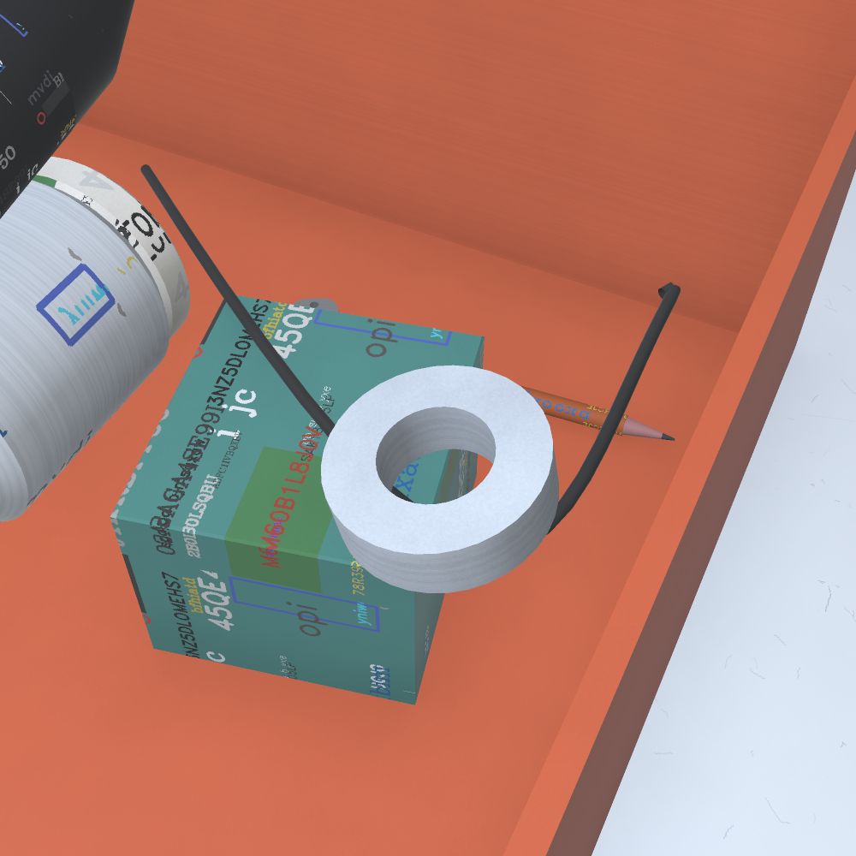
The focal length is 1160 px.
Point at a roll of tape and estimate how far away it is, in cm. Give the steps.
Location: (464, 525)
Edges: (326, 500), (555, 459)
Size in the image = sqrt((555 - 326)^2 + (500 - 459)^2) = 233 px
True size: about 6.0 cm
Distance = focal length * true size / size in the image = 1160 * 6.0 / 233 = 29.9 cm
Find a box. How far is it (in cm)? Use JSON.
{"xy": [263, 513], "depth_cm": 34.5}
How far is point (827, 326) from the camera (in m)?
0.515
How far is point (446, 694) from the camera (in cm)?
39.1
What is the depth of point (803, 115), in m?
0.424
